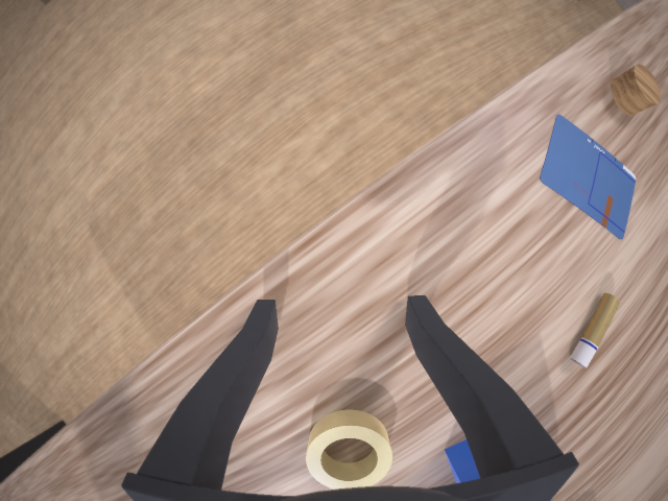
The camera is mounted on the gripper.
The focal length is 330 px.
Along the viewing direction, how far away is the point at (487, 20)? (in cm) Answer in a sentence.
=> From the viewpoint of this photo, the point at (487, 20) is 85.5 cm away.
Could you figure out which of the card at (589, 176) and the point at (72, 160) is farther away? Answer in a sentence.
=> Comparing the card at (589, 176) with the point at (72, 160), the object at greater depth is the point at (72, 160).
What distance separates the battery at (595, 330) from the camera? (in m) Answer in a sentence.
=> Looking through the camera, the battery at (595, 330) is about 0.162 m away.
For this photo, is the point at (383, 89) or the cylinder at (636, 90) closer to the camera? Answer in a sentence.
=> The nearer to the camera, of the point at (383, 89) and the cylinder at (636, 90), is the cylinder at (636, 90).
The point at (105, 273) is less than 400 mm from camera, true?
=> no
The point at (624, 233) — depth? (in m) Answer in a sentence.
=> The distance from the camera to the point at (624, 233) is 0.172 m.
